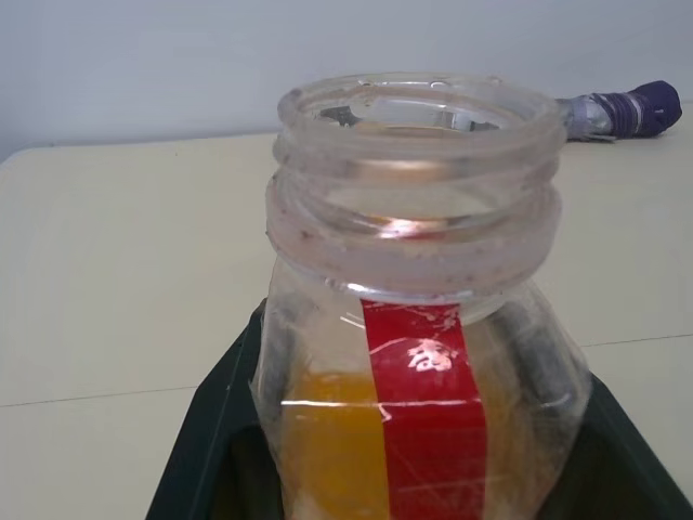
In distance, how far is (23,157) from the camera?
0.514m

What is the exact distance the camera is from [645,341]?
231 mm

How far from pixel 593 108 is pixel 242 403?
0.515 m

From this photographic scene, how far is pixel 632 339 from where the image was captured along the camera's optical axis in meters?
0.232

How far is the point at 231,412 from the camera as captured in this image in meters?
0.063

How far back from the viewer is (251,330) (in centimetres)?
7.7

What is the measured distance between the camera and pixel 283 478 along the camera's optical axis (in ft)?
0.215

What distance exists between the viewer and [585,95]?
18.43 inches

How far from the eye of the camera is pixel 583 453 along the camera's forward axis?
0.217 feet

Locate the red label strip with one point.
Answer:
(428, 424)

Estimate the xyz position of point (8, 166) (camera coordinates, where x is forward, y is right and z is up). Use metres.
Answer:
(0.494, -0.399, 0.109)

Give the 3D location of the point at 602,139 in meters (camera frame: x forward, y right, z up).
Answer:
(0.477, 0.286, 0.136)

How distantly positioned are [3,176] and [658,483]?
60.7 centimetres
